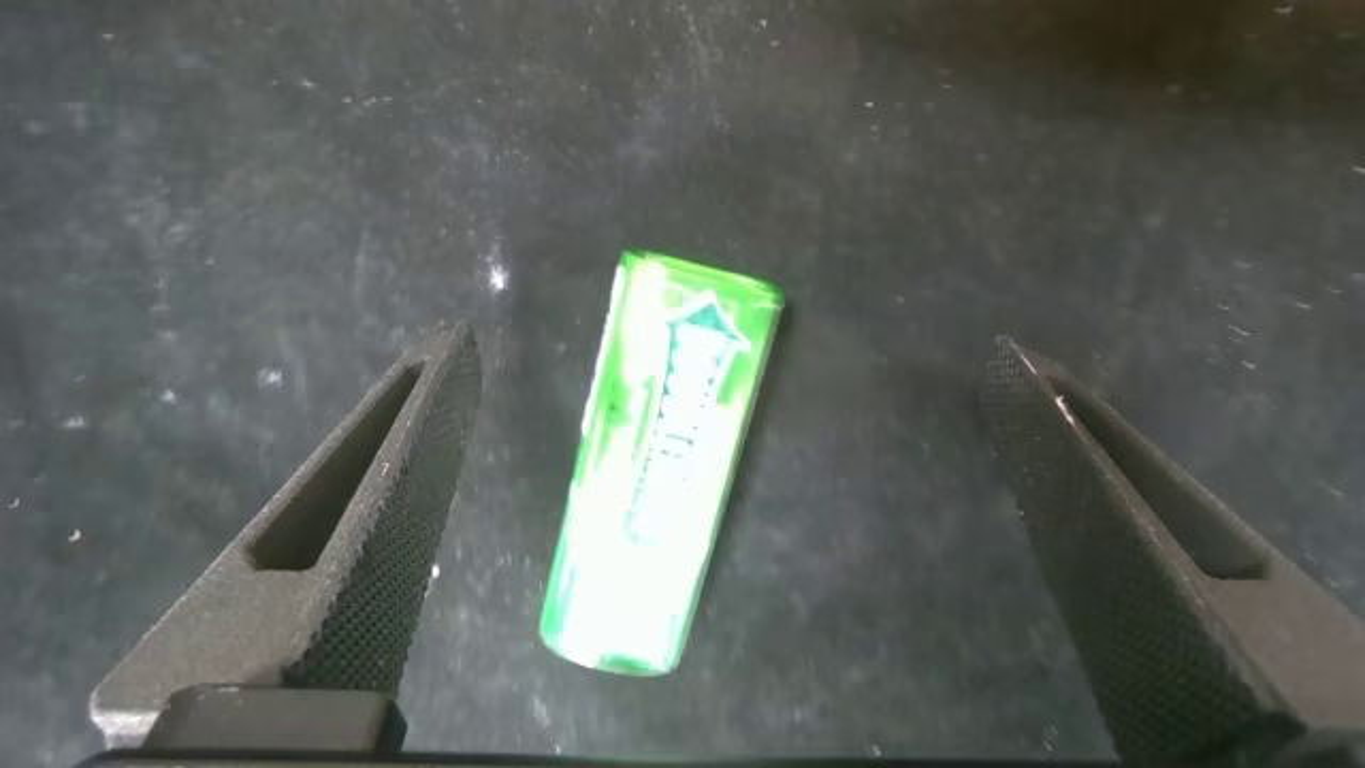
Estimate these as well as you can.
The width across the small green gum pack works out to 3 cm.
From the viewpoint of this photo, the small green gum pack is 13 cm away.
